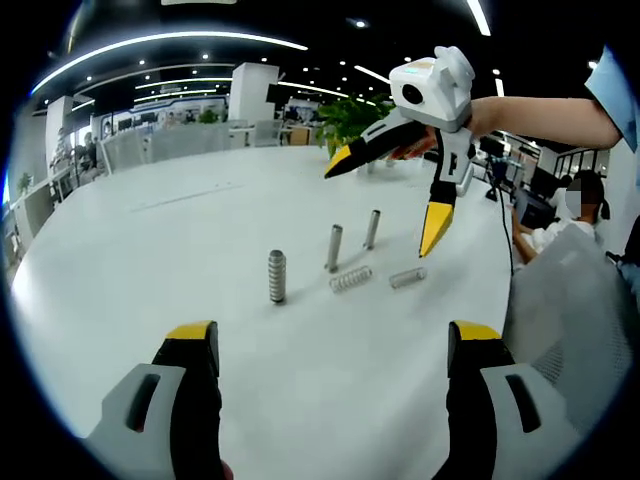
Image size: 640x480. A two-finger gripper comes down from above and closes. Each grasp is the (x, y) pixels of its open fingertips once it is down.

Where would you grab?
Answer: [[260, 295], [290, 266]]

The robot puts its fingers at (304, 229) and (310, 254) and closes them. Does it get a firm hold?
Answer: No

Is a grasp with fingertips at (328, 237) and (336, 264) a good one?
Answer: Yes

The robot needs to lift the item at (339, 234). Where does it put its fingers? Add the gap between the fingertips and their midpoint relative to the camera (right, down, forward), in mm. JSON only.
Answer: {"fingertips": [[310, 248], [356, 251]], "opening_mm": 54, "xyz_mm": [6, 19, 241]}

